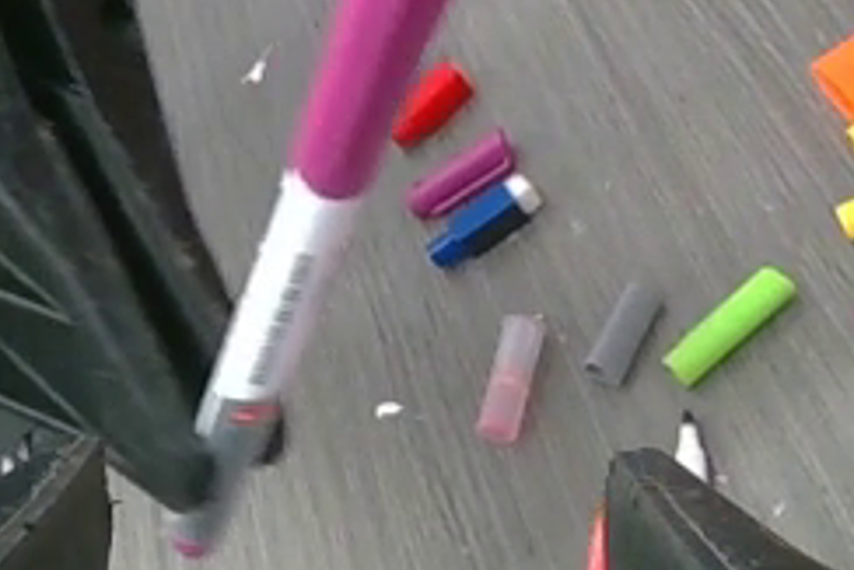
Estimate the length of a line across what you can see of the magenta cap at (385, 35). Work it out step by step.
Physical size: about 1.0 cm
Edges: (339, 14), (421, 52)
Size in the image = sqrt((421 - 339)^2 + (52 - 14)^2) = 90 px
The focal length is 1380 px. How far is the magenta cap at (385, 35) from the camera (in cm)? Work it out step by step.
Depth = focal length * physical size / size in the image = 1380 * 1.0 / 90 = 15.3 cm
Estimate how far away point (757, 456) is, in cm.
37.6
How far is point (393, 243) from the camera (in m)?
0.485
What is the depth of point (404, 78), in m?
0.158
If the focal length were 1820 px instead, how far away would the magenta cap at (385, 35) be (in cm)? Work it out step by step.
Depth = focal length * physical size / size in the image = 1820 * 1.0 / 90 = 20.2 cm
